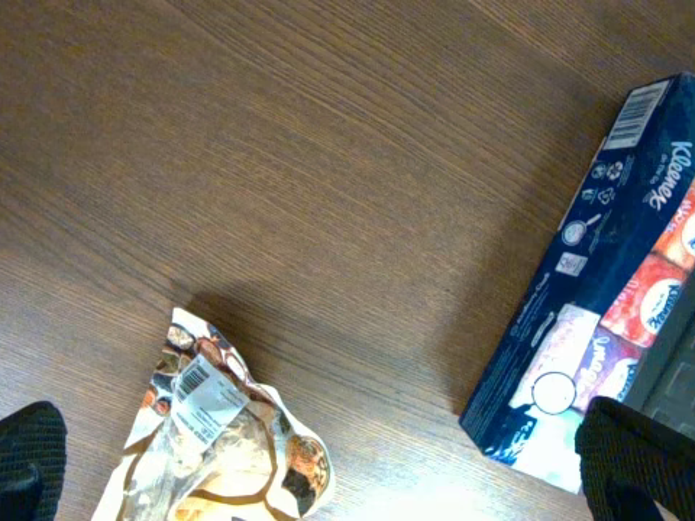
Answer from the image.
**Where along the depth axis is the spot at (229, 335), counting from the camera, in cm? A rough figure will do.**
about 31 centimetres

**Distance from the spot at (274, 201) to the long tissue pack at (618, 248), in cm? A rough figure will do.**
about 22 centimetres

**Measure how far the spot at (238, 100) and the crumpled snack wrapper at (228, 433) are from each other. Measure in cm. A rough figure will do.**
about 20 centimetres

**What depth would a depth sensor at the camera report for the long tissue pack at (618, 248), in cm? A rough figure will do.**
about 29 centimetres

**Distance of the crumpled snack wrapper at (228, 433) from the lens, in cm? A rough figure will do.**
about 27 centimetres

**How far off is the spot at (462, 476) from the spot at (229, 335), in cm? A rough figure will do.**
about 20 centimetres

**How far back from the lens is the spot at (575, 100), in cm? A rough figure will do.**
about 33 centimetres

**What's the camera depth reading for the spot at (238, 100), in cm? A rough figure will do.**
about 29 centimetres

